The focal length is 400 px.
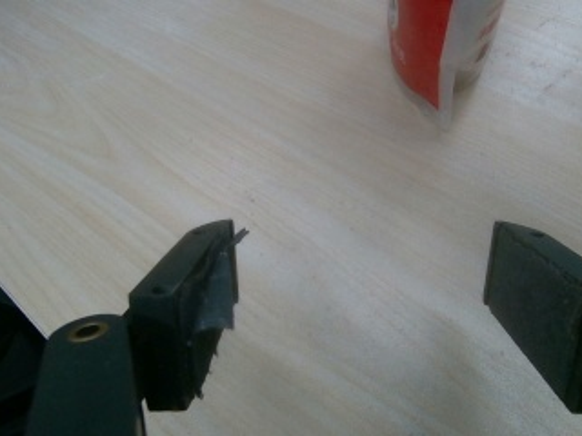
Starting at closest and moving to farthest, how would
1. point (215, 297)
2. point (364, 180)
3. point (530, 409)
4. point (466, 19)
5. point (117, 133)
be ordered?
point (215, 297)
point (530, 409)
point (466, 19)
point (364, 180)
point (117, 133)

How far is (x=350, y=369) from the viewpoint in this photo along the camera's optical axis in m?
0.125

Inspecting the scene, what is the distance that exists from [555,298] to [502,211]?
8.4cm

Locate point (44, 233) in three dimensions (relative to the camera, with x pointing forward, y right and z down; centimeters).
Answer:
(17.0, -10.0, 0.6)

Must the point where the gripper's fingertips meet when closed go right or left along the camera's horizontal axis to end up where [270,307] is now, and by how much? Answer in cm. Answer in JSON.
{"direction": "left", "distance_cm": 2.6}

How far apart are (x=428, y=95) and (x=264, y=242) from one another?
96mm

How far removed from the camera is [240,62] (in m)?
0.209

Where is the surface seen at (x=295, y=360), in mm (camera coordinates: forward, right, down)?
(129, 2, 46)

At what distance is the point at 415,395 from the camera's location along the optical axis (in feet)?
0.387

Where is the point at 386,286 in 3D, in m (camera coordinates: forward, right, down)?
(0.137, 0.034, 0.024)

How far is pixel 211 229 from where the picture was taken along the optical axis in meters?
0.092

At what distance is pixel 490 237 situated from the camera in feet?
0.459

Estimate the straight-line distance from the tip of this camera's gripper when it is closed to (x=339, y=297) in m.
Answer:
0.034

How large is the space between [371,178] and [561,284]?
0.098 metres

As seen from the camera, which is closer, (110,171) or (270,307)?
(270,307)

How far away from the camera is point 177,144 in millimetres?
185

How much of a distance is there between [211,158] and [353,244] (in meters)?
0.075

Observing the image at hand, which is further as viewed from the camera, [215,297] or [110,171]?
[110,171]

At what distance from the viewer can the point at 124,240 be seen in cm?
16.3

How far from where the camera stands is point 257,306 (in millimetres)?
140

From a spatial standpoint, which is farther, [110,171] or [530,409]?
[110,171]

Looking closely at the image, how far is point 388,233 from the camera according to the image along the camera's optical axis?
0.147 m

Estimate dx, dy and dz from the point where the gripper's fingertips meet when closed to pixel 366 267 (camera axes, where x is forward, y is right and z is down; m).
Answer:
(0.030, 0.009, 0.012)

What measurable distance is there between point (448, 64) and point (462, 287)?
0.083m

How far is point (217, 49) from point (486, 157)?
15.0 centimetres

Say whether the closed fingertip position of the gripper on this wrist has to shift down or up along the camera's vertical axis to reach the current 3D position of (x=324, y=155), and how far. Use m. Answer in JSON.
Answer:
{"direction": "up", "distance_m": 0.033}

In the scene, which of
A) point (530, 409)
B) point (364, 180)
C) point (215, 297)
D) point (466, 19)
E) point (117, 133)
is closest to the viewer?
point (215, 297)
